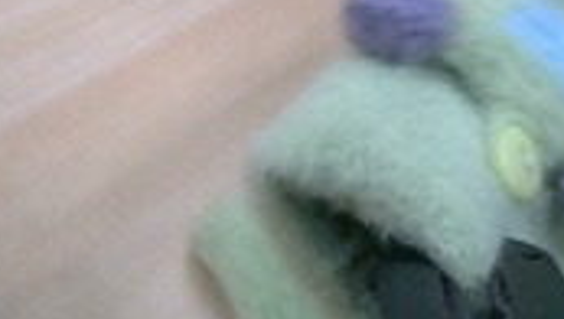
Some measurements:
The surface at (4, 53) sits 21.3 centimeters from the camera.
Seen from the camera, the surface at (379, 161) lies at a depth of 9.0 centimeters.
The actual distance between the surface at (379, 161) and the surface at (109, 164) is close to 11.8 centimeters.
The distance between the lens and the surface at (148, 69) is 21.6 centimeters.
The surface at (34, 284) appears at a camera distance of 17.1 centimeters.
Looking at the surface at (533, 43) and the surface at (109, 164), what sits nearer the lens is the surface at (533, 43).
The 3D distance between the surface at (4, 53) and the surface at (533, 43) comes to 15.4 centimeters.
